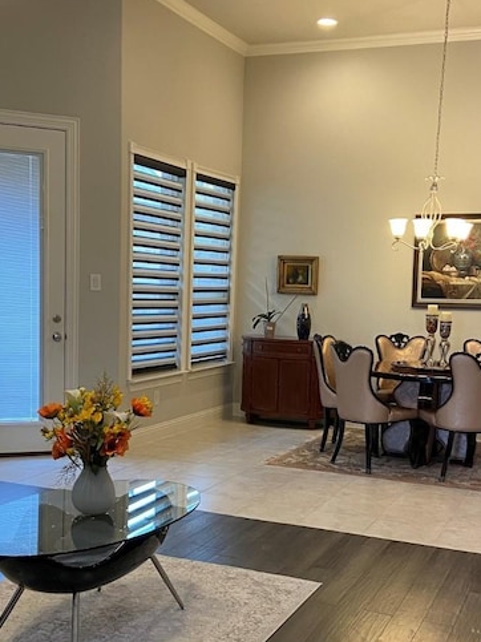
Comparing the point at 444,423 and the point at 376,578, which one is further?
the point at 444,423

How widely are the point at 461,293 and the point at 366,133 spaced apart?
5.94ft

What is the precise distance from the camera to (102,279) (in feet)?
20.6

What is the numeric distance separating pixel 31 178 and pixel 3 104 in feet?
1.82

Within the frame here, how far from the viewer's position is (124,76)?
6268 mm

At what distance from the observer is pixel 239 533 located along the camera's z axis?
4.29 metres

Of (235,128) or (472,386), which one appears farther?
(235,128)

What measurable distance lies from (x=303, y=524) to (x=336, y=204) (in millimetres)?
4197

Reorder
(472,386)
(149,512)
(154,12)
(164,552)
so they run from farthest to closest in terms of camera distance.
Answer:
(154,12) > (472,386) > (164,552) > (149,512)

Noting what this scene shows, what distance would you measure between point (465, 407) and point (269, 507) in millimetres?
1779

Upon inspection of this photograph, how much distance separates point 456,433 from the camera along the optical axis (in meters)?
6.18

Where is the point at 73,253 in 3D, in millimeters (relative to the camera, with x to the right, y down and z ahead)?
(-1286, -515, 6184)

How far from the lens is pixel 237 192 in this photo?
27.1 ft

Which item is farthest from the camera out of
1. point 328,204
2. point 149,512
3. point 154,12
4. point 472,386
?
point 328,204

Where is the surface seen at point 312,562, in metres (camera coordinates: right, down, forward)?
(0.36, 1.21, 3.85)

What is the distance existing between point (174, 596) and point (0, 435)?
3.33 metres

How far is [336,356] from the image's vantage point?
6.14 metres

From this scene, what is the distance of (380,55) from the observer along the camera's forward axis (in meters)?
7.74

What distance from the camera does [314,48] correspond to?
7958 mm

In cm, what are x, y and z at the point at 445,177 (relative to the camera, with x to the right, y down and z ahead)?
(193, -133, 751)

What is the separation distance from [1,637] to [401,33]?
6.50 metres

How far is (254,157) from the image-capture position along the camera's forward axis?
8.27 m

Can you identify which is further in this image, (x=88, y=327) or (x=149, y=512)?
(x=88, y=327)
